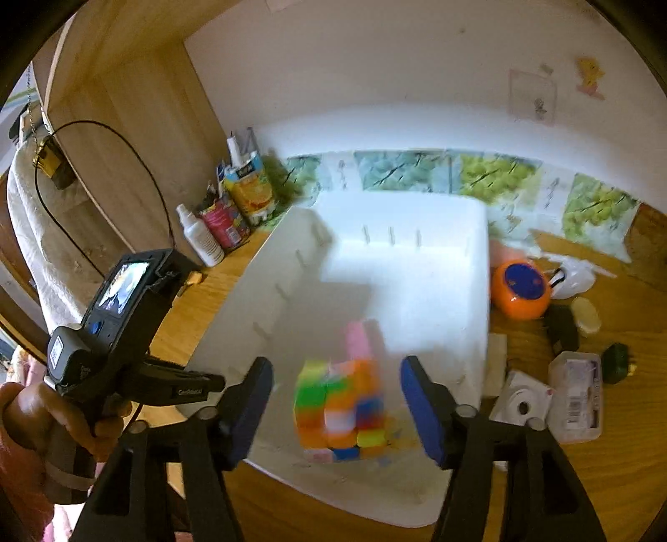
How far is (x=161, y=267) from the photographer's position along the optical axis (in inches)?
5.49

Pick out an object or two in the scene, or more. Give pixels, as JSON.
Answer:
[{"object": "multicoloured puzzle cube", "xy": [340, 408]}, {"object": "clear plastic box", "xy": [577, 395]}]

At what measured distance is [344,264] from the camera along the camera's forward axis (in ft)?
1.187

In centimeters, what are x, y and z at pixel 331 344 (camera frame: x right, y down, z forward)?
(-0.7, 5.8, 28.9)

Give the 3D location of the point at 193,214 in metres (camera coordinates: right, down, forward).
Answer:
(-0.255, -0.140, 0.390)

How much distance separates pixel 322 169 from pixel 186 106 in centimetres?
31.0

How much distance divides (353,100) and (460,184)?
0.705 ft

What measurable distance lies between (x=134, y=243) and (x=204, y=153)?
219 mm

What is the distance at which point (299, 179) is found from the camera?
480 millimetres

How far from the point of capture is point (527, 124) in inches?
8.76

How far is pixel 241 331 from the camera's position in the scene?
0.261 metres

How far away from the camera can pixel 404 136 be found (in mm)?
331

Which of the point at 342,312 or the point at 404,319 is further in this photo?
the point at 342,312

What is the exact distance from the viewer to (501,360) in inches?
7.53

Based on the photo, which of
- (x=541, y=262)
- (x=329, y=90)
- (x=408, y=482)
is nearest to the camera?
(x=408, y=482)

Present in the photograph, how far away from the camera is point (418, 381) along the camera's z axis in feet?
0.303

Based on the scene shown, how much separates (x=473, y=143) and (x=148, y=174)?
518 millimetres

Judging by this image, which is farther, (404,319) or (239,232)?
(239,232)
